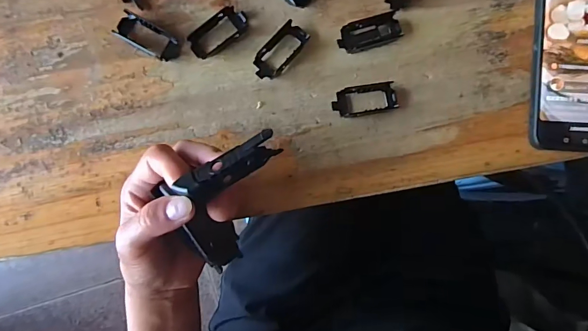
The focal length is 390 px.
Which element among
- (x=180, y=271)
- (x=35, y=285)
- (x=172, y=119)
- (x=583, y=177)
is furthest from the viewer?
(x=35, y=285)

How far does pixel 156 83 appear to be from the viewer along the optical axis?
1.014 feet

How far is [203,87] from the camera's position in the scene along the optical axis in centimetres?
31.1

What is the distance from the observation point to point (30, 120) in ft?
1.00

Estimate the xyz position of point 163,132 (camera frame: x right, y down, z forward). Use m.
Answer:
(-0.105, -0.026, 0.308)

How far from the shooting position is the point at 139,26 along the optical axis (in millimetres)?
307

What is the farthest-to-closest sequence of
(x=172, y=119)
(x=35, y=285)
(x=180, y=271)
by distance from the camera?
1. (x=35, y=285)
2. (x=172, y=119)
3. (x=180, y=271)

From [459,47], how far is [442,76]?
0.03 meters

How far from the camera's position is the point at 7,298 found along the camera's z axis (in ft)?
3.35

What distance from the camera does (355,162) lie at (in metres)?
0.31

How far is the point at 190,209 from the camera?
22.4 centimetres

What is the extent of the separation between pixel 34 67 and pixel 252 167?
8.45 inches

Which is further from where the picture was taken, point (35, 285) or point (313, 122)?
point (35, 285)

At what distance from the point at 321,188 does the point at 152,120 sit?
0.477 ft

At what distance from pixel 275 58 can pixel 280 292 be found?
23.1 centimetres

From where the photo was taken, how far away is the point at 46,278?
1083 millimetres

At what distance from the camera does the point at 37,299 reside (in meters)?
1.07

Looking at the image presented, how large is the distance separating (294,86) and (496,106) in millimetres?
165

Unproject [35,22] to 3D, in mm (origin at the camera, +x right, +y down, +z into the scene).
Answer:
(-208, -115, 310)

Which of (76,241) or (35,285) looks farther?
(35,285)

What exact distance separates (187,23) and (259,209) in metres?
0.16

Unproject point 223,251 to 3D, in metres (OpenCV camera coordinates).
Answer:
(-0.046, 0.056, 0.252)

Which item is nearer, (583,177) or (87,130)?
(87,130)
